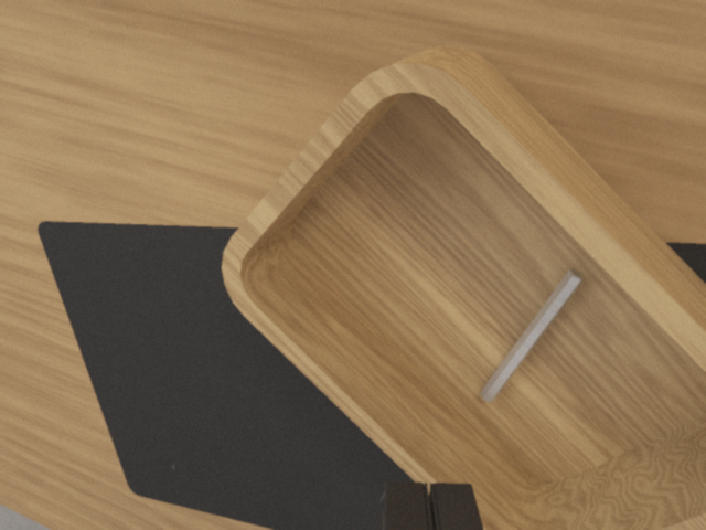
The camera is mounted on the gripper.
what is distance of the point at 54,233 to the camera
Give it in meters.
about 0.317 meters

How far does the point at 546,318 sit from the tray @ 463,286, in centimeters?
about 3.5 centimeters

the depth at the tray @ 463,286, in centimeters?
about 23.8 centimeters

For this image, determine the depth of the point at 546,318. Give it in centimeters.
about 22.4 centimeters

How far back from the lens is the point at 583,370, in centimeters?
about 23.5 centimeters

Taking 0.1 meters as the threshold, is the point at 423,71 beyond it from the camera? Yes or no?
yes

